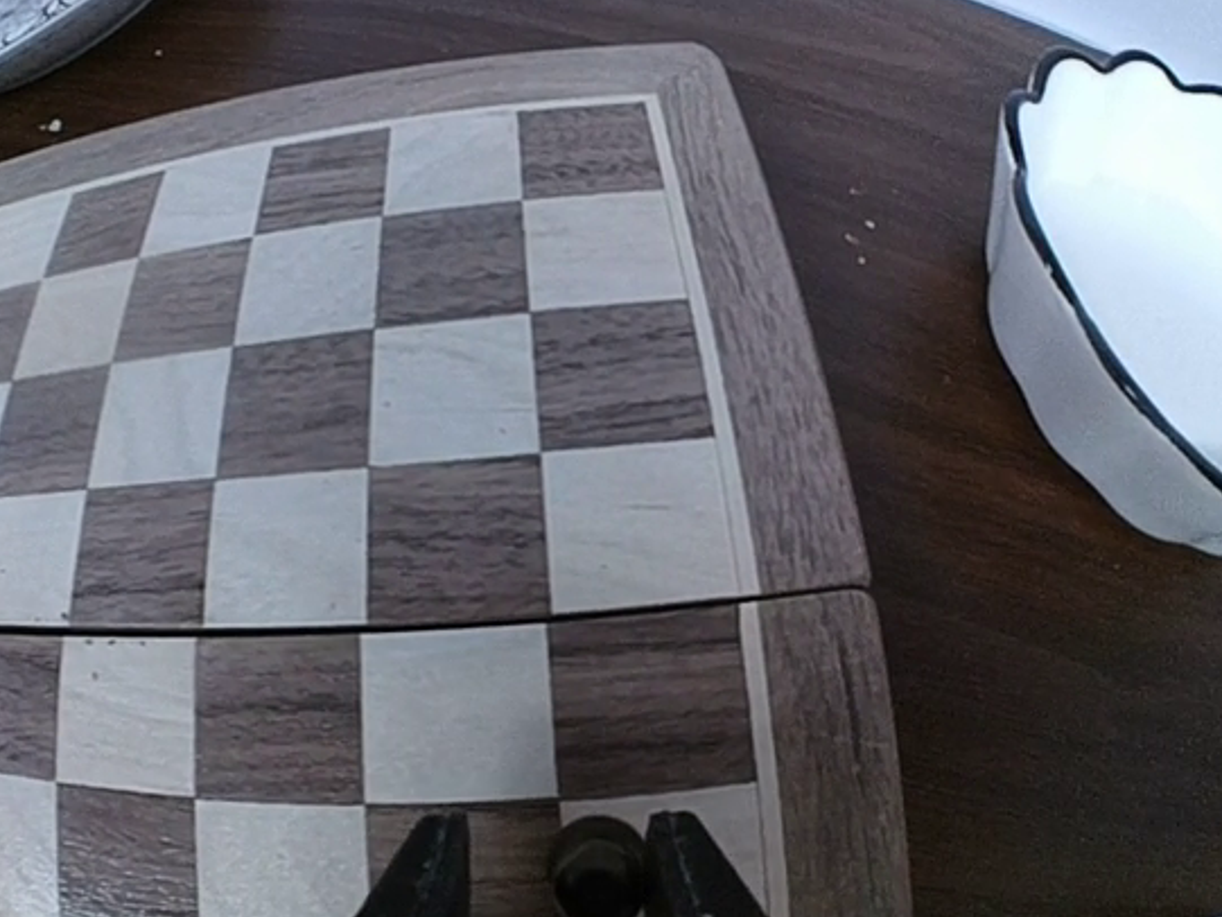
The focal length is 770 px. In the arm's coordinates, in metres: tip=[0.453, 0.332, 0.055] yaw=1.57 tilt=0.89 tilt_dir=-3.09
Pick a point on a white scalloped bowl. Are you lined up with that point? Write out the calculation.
White scalloped bowl: at (1123, 208)
Spot straight below the gripper: (556, 851)
Error right in the picture ≈ 0.165 m
Error up in the picture ≈ 0.141 m
Picture right, in the arm's axes = (cos(yaw), sin(yaw)) = (cos(1.57), sin(1.57)) = (0.001, 1.000)
Picture up, in the arm's axes = (-sin(yaw), cos(yaw)) = (-1.000, 0.001)
Move = error right × picture right + error up × picture up = 0.165 × (0.001, 1.000) + 0.141 × (-1.000, 0.001) = (-0.141, 0.165) m
Goal = tip + move = (0.453, 0.332) + (-0.141, 0.165) = (0.312, 0.497) m
Length of the move = √((-0.141)² + 0.165²) = 0.217 m
Lined up (within 0.02 m)? 0.217 ≥ 0.02, so no
